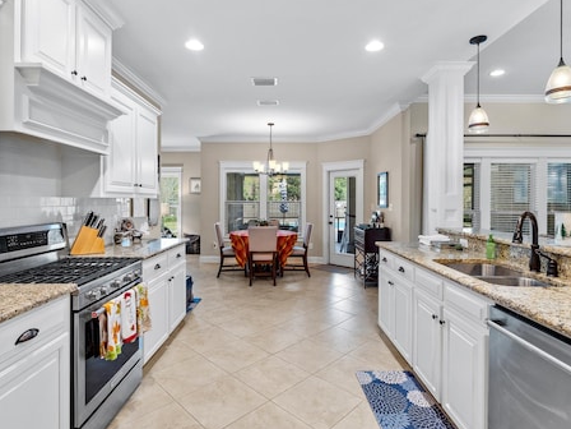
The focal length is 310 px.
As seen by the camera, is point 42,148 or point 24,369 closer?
point 24,369

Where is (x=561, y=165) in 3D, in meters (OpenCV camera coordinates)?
(3.79, -0.70, 4.26)

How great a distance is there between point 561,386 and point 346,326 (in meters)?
2.38

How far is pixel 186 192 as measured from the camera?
8.23 m

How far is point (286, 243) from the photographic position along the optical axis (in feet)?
17.7

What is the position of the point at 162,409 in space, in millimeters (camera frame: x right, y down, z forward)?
(-793, 1239, 2105)

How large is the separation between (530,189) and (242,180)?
199 inches

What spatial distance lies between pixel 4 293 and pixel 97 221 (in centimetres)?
123

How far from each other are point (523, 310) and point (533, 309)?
35 mm

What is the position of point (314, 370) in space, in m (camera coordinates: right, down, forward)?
(0.23, 1.22, 2.56)

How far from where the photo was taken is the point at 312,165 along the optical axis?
22.2ft

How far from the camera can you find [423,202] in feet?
13.6

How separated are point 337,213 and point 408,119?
2828mm

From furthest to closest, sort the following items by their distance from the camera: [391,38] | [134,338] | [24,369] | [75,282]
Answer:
[391,38]
[134,338]
[75,282]
[24,369]

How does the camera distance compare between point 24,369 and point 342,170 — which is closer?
point 24,369

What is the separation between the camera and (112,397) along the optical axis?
197 cm

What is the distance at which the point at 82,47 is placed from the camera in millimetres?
1903

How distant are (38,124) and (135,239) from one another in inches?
67.3

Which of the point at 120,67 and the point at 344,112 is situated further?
the point at 344,112

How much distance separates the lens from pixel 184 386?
235cm

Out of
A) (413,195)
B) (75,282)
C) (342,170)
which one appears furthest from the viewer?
(342,170)

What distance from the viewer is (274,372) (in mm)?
2537

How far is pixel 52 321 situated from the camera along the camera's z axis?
145 cm
